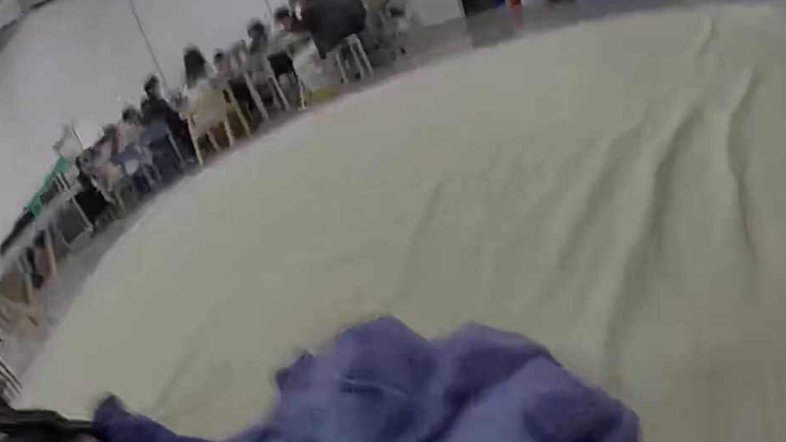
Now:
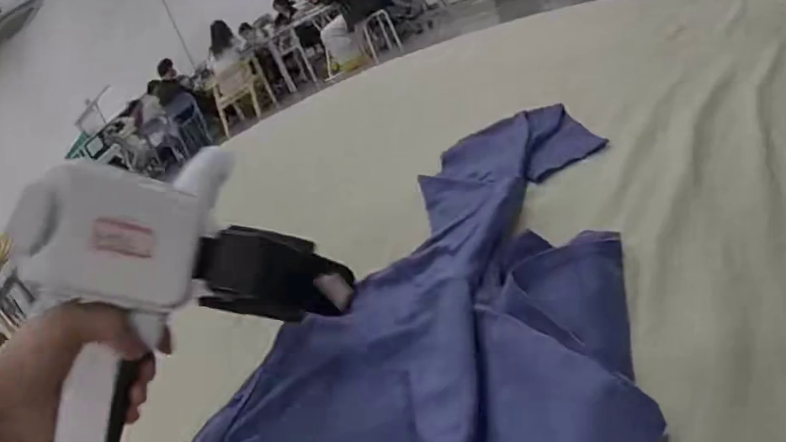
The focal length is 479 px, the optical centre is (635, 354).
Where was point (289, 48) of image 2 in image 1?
[262, 77]
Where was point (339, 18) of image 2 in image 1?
[311, 47]
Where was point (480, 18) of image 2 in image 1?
[453, 44]
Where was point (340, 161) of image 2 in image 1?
[281, 214]
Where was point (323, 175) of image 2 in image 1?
[263, 230]
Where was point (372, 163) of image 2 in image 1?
[309, 219]
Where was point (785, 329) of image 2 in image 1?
out of view
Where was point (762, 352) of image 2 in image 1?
out of view
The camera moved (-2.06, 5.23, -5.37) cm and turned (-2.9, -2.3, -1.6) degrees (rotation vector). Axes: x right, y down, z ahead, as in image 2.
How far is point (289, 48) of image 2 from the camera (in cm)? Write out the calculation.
Match in image 1: (262, 77)
Lens distortion: too large to triangulate
Estimated depth ≈ 350.0 cm
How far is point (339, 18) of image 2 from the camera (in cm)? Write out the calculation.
Match in image 1: (311, 47)
Lens distortion: too large to triangulate
Estimated depth ≈ 314.9 cm
